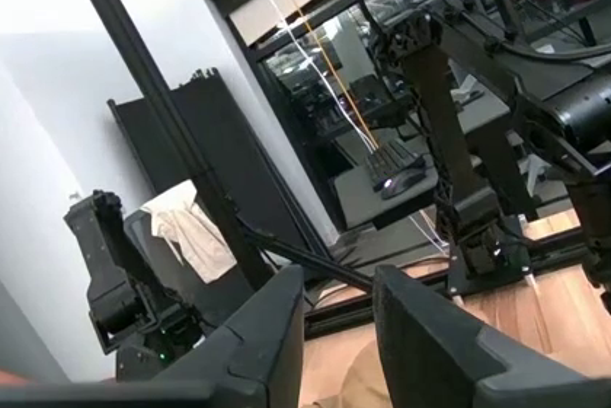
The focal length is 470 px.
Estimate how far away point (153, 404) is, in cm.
3.5
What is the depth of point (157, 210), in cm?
201.2
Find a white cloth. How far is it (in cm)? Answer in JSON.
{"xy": [182, 225], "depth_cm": 202.7}
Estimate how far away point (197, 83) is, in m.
3.53
